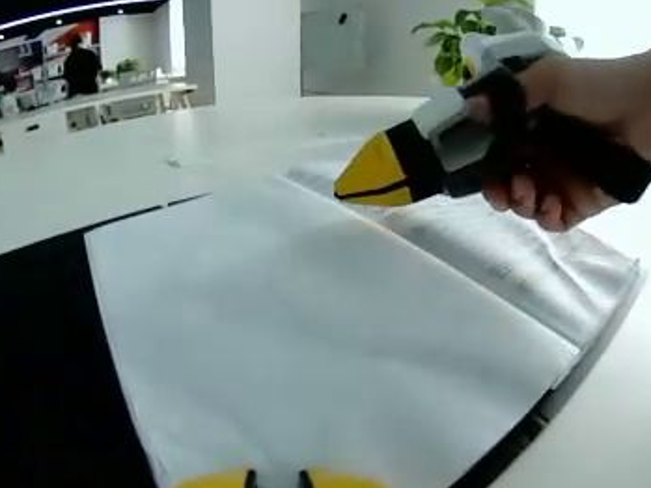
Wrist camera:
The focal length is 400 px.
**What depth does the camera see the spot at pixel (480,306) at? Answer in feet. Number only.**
0.6

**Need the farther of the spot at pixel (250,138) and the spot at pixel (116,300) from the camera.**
spot at pixel (250,138)

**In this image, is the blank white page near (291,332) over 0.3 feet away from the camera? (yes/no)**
Yes

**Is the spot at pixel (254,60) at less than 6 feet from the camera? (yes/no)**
No

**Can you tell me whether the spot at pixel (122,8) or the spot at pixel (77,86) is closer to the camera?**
spot at pixel (77,86)

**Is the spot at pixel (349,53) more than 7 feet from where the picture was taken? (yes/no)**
Yes

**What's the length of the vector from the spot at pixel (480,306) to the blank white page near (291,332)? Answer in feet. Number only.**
0.3

